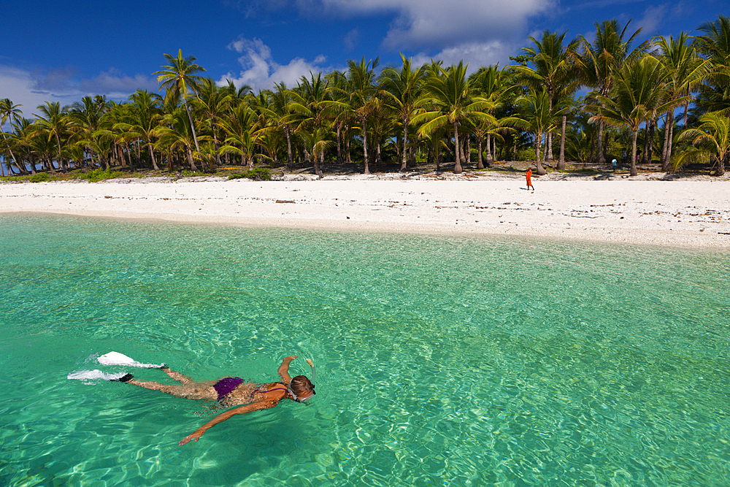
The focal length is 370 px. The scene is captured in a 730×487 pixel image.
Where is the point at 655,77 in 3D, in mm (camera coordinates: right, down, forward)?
(18556, -10570, 23312)

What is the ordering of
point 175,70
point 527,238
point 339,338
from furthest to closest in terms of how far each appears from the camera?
point 175,70 > point 527,238 > point 339,338

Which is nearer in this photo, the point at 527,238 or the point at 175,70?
the point at 527,238

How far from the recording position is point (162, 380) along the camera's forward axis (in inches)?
161

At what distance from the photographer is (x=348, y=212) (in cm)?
1578

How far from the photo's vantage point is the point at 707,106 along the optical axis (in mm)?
28344

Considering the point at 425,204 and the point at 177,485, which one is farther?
the point at 425,204

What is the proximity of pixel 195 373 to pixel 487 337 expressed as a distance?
149 inches

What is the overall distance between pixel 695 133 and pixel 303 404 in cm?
3054

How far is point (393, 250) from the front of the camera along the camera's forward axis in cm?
1009

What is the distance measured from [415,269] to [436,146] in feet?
76.9

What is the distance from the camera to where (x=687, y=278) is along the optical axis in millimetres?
7371

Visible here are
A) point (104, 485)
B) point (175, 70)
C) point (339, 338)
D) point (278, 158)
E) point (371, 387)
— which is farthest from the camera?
point (278, 158)

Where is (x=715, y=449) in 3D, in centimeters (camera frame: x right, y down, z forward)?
(301, 177, 314)

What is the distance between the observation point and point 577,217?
526 inches

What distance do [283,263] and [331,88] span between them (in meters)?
26.7

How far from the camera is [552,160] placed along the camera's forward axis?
3325 centimetres

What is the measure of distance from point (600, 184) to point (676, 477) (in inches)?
786

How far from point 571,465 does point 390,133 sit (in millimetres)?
37374

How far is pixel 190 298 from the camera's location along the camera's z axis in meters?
6.55

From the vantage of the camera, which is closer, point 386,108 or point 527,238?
point 527,238

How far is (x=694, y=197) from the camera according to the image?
14.9 metres

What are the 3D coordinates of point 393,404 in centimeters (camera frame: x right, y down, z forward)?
(30, 165, 377)
